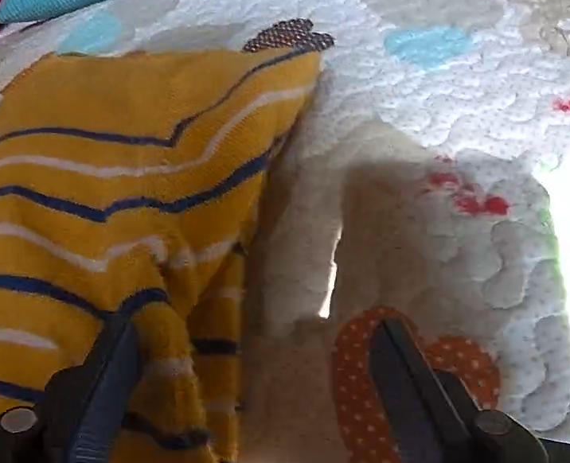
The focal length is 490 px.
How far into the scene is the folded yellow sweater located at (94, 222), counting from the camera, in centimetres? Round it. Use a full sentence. The camera sees the folded yellow sweater located at (94, 222) at a depth of 17 cm.
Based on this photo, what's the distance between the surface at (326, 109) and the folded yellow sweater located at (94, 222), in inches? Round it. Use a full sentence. distance from the surface at (326, 109) to the folded yellow sweater located at (94, 222) is roughly 6 in
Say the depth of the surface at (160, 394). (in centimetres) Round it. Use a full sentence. The surface at (160, 394) is at a depth of 12 cm.
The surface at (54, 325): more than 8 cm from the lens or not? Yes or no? yes
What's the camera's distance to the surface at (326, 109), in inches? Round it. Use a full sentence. The distance from the camera to the surface at (326, 109) is 10 in.
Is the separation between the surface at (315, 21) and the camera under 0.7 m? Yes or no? yes
